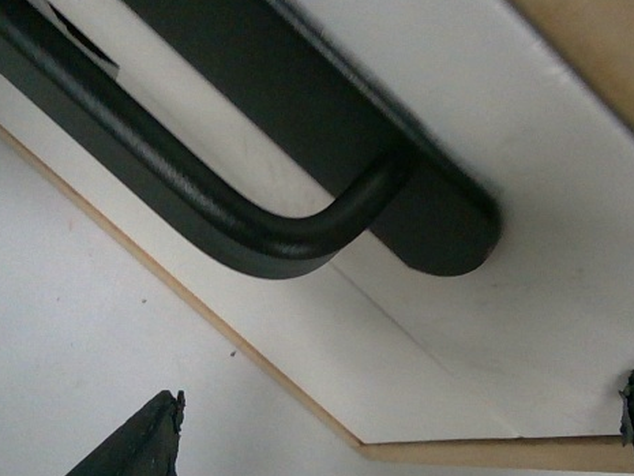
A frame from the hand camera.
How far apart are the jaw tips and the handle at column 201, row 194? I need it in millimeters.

49 mm.

